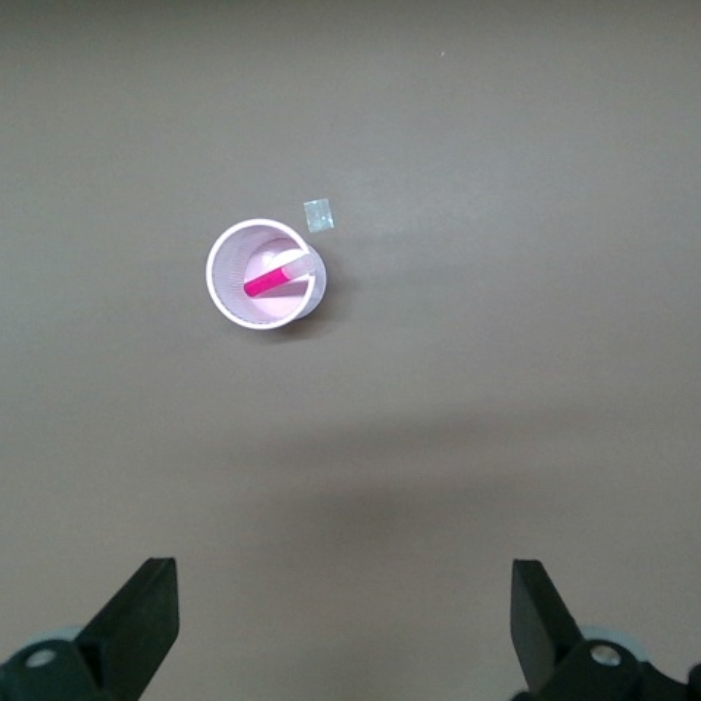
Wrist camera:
TCP to the small pale scrap at (317,208) along tool axis (centimeters) ... 40.5
TCP to the pink marker at (301,266) along tool axis (centimeters) ... 29.7
alignment offset from the gripper axis to the pink marker at (301,266) (centimeters) ... 5.5 to the left / 10.9 up
